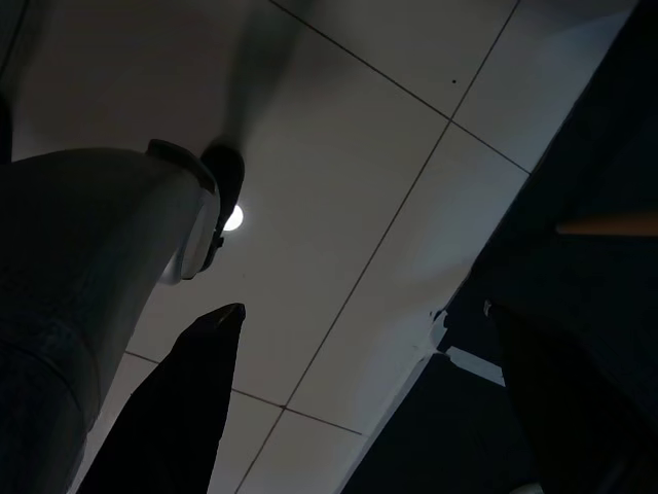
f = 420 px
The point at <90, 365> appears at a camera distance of 11.4 centimetres.
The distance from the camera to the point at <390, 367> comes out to 70.6 centimetres.
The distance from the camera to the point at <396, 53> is 57.1 centimetres.
